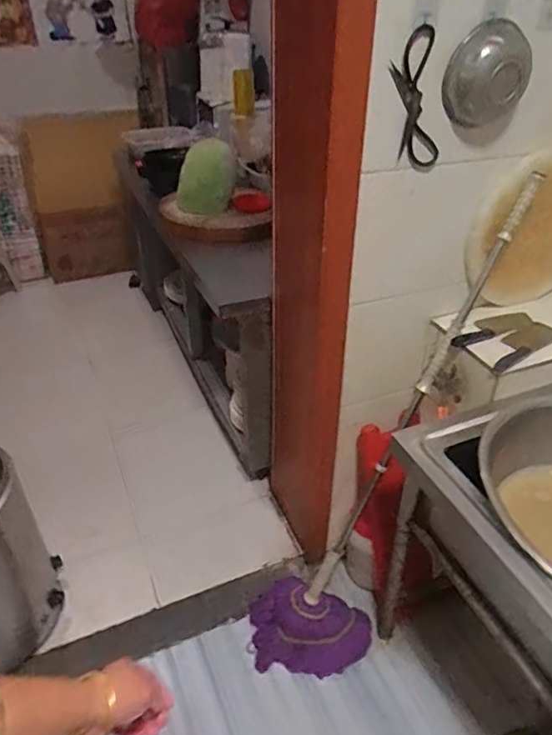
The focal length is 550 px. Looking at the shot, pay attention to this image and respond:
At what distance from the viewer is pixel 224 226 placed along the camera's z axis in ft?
7.373

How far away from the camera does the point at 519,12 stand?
1.063m

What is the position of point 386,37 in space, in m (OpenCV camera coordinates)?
(0.201, -0.599, 1.009)

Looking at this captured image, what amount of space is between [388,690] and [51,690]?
1.202 m

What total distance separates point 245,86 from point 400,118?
5.982 ft

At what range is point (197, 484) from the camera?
205.3 cm

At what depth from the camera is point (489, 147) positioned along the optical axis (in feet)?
4.005

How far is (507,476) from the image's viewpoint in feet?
3.859

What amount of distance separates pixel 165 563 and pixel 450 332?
133.2 cm

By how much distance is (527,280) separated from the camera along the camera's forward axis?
1.475 m

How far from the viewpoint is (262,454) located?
1.966 metres

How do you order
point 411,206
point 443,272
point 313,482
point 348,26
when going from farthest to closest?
point 313,482, point 443,272, point 411,206, point 348,26

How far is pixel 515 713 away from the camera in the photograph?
1.401 metres

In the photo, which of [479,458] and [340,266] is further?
[340,266]

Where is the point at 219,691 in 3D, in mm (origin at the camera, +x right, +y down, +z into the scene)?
(-151, 868, 1478)

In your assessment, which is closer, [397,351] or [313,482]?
[397,351]

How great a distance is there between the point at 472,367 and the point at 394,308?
241mm

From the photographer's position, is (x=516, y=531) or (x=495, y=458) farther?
(x=495, y=458)

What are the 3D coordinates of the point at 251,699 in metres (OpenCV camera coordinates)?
(-0.065, 0.883, 1.464)

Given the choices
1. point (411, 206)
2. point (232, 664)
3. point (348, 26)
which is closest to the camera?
point (348, 26)

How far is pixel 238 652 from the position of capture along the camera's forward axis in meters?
1.544

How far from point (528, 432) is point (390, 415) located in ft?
1.517

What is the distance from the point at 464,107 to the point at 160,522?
1.651 metres
